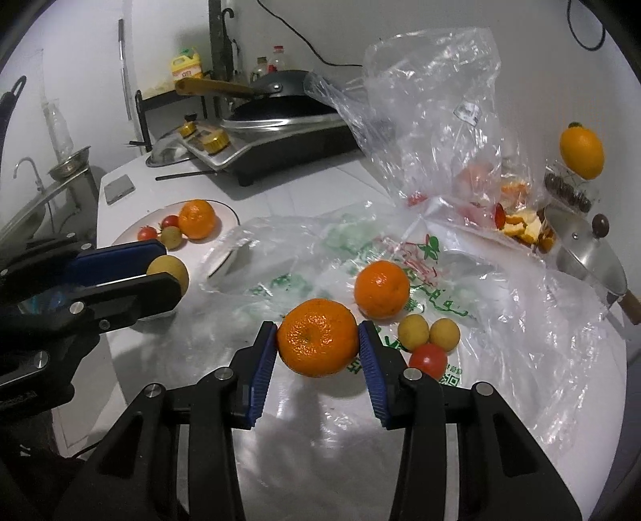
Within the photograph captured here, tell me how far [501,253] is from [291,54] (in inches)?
34.94

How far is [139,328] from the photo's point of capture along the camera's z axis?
183mm

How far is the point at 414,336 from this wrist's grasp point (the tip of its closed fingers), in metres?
0.077

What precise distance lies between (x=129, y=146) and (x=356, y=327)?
165.8 centimetres

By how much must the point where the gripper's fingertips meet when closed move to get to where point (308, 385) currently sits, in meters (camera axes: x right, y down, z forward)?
(-0.007, 0.048, 0.026)

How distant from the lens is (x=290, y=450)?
12.1 centimetres

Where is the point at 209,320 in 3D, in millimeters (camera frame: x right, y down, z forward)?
(-75, 41, 159)

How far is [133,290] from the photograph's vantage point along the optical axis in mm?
80

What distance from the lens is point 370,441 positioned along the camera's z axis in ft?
0.409

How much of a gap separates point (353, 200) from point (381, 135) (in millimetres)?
125

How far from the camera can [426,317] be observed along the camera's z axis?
0.626ft

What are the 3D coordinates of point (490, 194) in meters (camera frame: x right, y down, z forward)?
(0.217, -0.084, 0.245)

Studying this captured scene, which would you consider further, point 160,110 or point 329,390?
point 160,110

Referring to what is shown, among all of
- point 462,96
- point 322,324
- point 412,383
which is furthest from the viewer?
point 462,96

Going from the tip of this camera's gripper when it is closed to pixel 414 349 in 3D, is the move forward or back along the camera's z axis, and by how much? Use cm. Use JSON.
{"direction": "forward", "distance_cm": 2.9}

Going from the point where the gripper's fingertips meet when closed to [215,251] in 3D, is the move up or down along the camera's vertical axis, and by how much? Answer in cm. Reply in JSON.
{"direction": "up", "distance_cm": 4.4}

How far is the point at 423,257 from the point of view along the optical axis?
7.95 inches

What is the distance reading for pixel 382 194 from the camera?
13.61 inches

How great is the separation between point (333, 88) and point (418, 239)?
1.168ft

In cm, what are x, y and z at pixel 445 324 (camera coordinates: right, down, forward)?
(9.6, 4.6, 16.2)

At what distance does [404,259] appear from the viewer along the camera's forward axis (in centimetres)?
21.2

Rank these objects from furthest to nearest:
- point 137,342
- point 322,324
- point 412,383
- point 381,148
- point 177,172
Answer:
1. point 177,172
2. point 381,148
3. point 137,342
4. point 322,324
5. point 412,383

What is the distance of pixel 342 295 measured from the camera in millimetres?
212

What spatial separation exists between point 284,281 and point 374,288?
0.270 ft

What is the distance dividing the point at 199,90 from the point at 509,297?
450mm

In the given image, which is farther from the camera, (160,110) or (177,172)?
(160,110)
